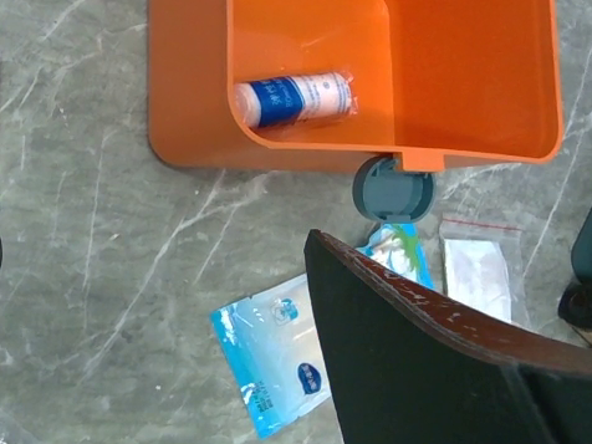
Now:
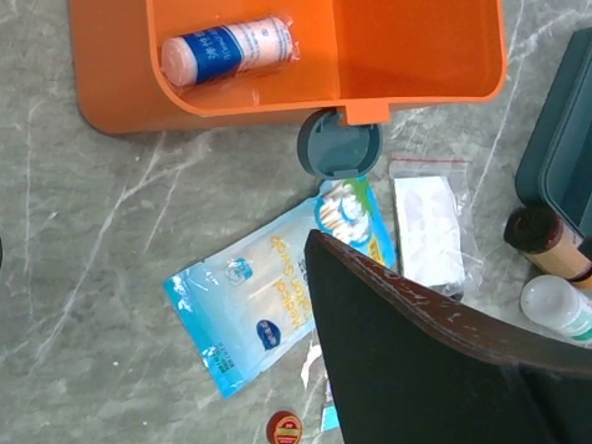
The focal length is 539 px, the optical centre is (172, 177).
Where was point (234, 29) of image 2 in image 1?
[297, 80]
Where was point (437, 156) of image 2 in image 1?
[489, 221]
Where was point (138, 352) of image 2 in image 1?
[181, 379]
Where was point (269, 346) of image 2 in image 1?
[309, 391]
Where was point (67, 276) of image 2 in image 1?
[121, 296]
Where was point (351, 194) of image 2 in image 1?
[400, 248]
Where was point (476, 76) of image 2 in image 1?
[532, 139]
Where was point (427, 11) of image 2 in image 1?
[484, 76]
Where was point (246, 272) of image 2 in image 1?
[292, 313]
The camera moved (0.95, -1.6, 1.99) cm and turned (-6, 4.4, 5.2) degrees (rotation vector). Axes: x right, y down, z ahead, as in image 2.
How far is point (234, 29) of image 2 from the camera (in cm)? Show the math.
In image 1: (297, 80)
Lens distortion: small
With the camera's turn undone = (297, 80) rotated by (6, -4.4, -5.2) degrees = (245, 13)
Shift in y = 13 − 29 = -16 px
Pixels from centre = 13 − 177 = -164 px
Depth = (focal length × move down − pixels from centre × move ahead) ÷ shift = (539 × (-1.6) − (-164) × 1.99) ÷ (-16) = (-862.4 − (-326.36)) ÷ (-16) = -536.04 ÷ (-16) = 33.5 cm
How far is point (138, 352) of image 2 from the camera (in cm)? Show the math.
In image 1: (181, 379)
Lens distortion: small
With the camera's turn undone = (181, 379) rotated by (6, -4.4, -5.2) degrees = (155, 317)
Shift in y = 317 − 352 = -35 px
Pixels from centre = 317 − 177 = 140 px
Depth = (focal length × move down − pixels from centre × move ahead) ÷ shift = (539 × (-1.6) − 140 × 1.99) ÷ (-35) = (-862.4 − 278.6) ÷ (-35) = -1141 ÷ (-35) = 32.6 cm
